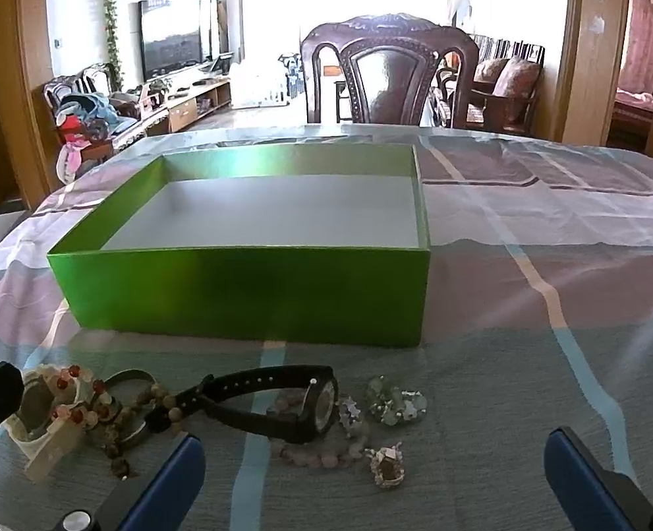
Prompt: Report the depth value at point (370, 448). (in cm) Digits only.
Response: 19.7

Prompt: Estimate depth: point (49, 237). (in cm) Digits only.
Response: 45.6

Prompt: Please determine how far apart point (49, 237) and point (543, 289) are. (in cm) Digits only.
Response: 57.7

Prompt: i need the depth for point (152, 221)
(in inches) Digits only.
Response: 16.1

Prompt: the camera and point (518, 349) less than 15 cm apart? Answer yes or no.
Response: No.

